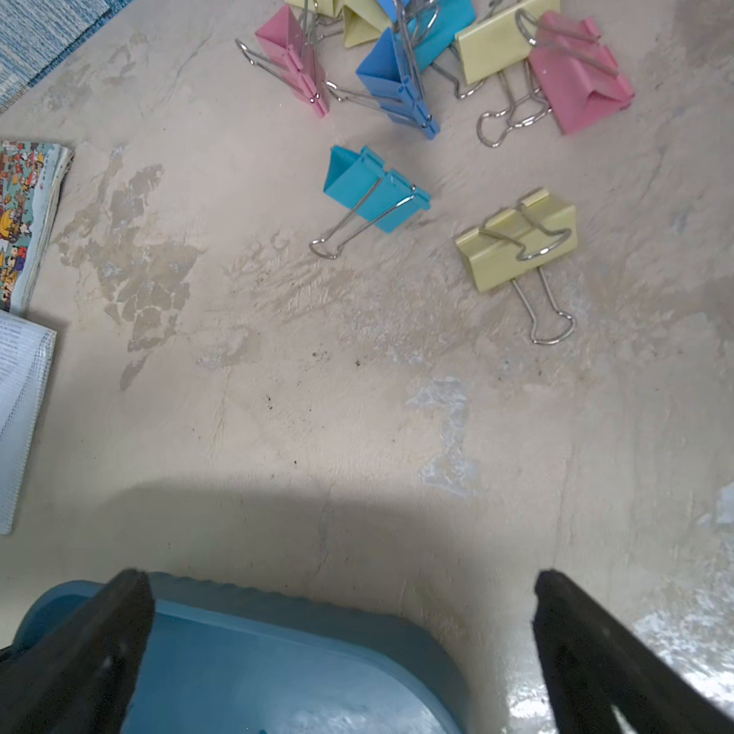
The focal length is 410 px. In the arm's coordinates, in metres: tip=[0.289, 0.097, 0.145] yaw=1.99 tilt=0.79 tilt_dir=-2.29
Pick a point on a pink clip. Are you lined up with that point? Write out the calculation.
Pink clip: at (586, 87)
Going straight down, the gripper lands at: (443, 527)
Offset right in the picture ≈ 0.083 m
Offset up in the picture ≈ 0.194 m
Picture right, in the arm's axes = (cos(yaw), sin(yaw)) = (cos(1.99), sin(1.99)) = (-0.407, 0.913)
Picture up, in the arm's axes = (-sin(yaw), cos(yaw)) = (-0.913, -0.407)
Move = offset right × picture right + offset up × picture up = 0.083 × (-0.407, 0.913) + 0.194 × (-0.913, -0.407) = (-0.211, -0.003) m
New position = tip + move = (0.289, 0.097) + (-0.211, -0.003) = (0.078, 0.094) m
Distance to move = √((-0.211)² + (-0.003)²) = 0.211 m
Lined up (within 0.02 m)? 0.211 ≥ 0.02, so no
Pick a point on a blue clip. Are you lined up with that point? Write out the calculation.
Blue clip: at (377, 194)
Going straight down, the gripper lands at: (443, 527)
Offset right in the picture ≈ -0.020 m
Offset up in the picture ≈ 0.163 m
Picture right, in the arm's axes = (cos(yaw), sin(yaw)) = (cos(1.99), sin(1.99)) = (-0.407, 0.913)
Picture up, in the arm's axes = (-sin(yaw), cos(yaw)) = (-0.913, -0.407)
Move = offset right × picture right + offset up × picture up = -0.020 × (-0.407, 0.913) + 0.163 × (-0.913, -0.407) = (-0.141, -0.085) m
New position = tip + move = (0.289, 0.097) + (-0.141, -0.085) = (0.148, 0.012) m
Distance to move = √((-0.141)² + (-0.085)²) = 0.165 m
Lined up (within 0.02 m)? 0.165 ≥ 0.02, so no
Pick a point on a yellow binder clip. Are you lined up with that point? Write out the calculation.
Yellow binder clip: at (528, 233)
Going straight down, the gripper lands at: (443, 527)
Offset right in the picture ≈ 0.052 m
Offset up in the picture ≈ 0.131 m
Picture right, in the arm's axes = (cos(yaw), sin(yaw)) = (cos(1.99), sin(1.99)) = (-0.407, 0.913)
Picture up, in the arm's axes = (-sin(yaw), cos(yaw)) = (-0.913, -0.407)
Move = offset right × picture right + offset up × picture up = 0.052 × (-0.407, 0.913) + 0.131 × (-0.913, -0.407) = (-0.141, -0.006) m
New position = tip + move = (0.289, 0.097) + (-0.141, -0.006) = (0.148, 0.091) m
Distance to move = √((-0.141)² + (-0.006)²) = 0.141 m
Lined up (within 0.02 m)? 0.141 ≥ 0.02, so no
